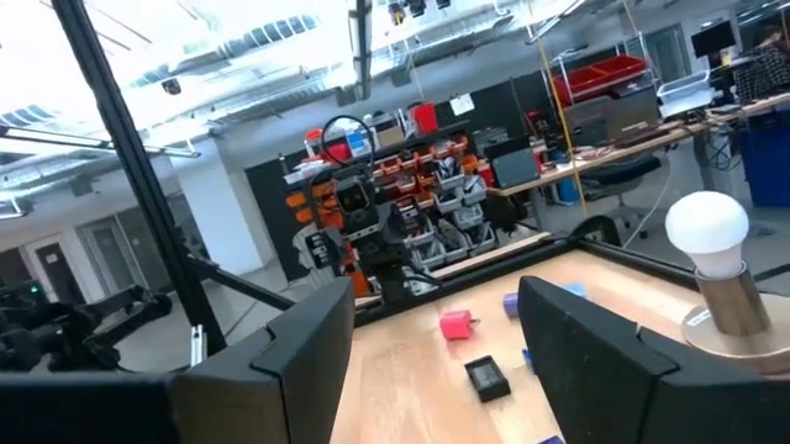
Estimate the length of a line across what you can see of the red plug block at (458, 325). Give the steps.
Physical size ≈ 4.4 cm
Edge pixels: (440, 325), (470, 325)
Size in the image = 470 − 440 = 30 px
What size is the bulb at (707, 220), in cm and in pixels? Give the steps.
Physical size ≈ 7.0 cm
Edge pixels: (698, 271), (713, 193)
Size in the image = √((713 − 698)² + (271 − 193)²) = 79 px
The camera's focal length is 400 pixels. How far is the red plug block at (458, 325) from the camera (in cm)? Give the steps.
Depth = focal length × physical size / size in the image = 400 × 4.4 / 30 = 58.7 cm
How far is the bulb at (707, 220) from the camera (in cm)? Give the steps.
Depth = focal length × physical size / size in the image = 400 × 7.0 / 79 = 35.4 cm
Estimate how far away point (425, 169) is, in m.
2.37
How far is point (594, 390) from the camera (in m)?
0.07
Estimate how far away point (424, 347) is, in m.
0.59
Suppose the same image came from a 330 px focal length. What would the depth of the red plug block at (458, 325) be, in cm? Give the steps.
Depth = focal length × physical size / size in the image = 330 × 4.4 / 30 = 48.4 cm
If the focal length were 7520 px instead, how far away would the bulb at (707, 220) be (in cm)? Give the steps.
Depth = focal length × physical size / size in the image = 7520 × 7.0 / 79 = 666.3 cm
